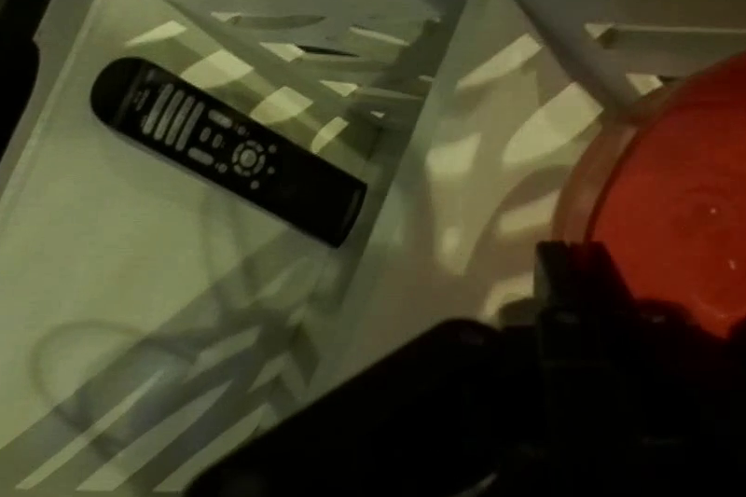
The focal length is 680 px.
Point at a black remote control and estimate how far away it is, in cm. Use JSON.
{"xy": [150, 106], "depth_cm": 44.3}
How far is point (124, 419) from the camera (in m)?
0.510
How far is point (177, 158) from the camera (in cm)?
46.5
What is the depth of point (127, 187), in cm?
47.3
